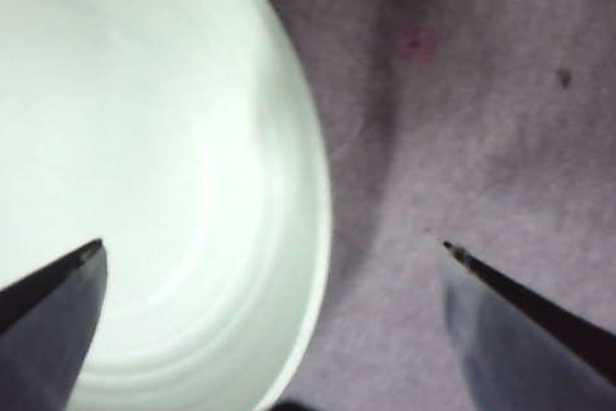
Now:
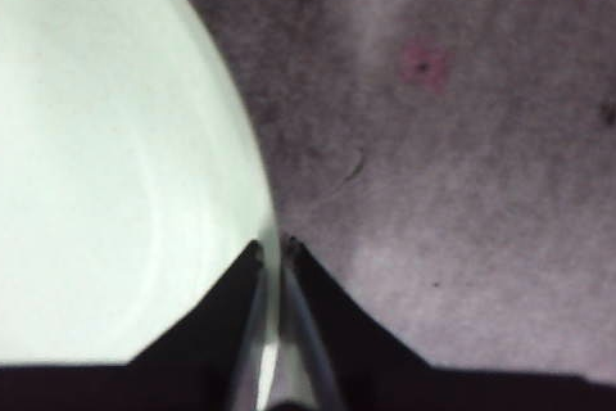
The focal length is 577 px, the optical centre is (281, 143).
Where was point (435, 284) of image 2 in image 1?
[426, 229]
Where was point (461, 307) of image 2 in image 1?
hidden
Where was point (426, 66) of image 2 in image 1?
[417, 43]
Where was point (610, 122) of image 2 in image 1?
[565, 84]
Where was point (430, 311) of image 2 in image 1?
[422, 254]
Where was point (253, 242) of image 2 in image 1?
moved
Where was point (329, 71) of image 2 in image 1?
[337, 49]
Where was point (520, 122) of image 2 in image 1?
[493, 87]
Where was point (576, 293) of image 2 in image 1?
[543, 231]
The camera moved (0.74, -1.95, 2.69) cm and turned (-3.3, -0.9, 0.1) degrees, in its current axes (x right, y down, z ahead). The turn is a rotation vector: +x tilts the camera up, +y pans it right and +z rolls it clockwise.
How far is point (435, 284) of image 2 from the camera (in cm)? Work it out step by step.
Match in image 1: (426, 229)
Lens distortion: small
Without the rotation = (426, 229) rotated by (3.3, 0.9, -0.1) degrees = (435, 195)
Disparity in y = 195 − 284 = -89 px
Pixels from centre = 195 − 143 = 52 px
Depth = (focal length × move down − pixels from centre × move ahead) ÷ disparity = (577 × (-1.95) − 52 × 2.69) ÷ (-89) = (-1125.15 − 139.88) ÷ (-89) = -1265.03 ÷ (-89) = 14.2 cm
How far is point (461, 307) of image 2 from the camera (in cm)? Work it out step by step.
Match in image 1: hidden, so can't triangulate
Depth ≈ 14.2 cm
